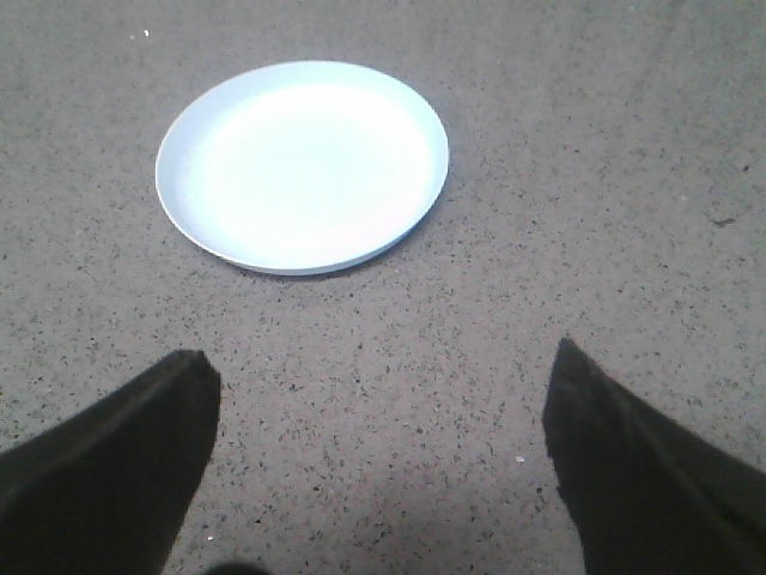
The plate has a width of 180 mm.
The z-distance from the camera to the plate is 391 mm.
